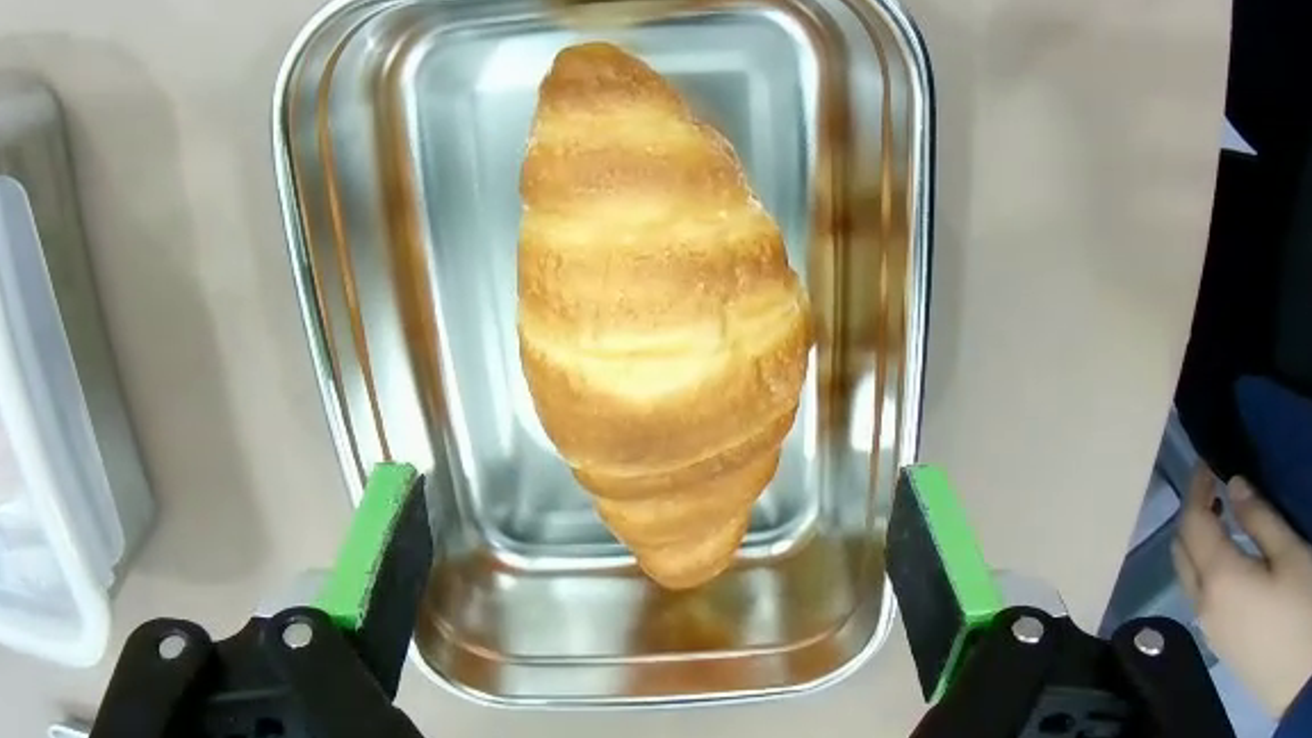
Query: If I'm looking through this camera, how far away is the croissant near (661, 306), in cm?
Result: About 16.9 cm
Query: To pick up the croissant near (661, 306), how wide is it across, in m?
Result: About 0.066 m
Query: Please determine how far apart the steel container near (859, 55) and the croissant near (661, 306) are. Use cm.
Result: About 6.7 cm
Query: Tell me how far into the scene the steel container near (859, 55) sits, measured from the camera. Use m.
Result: About 0.167 m
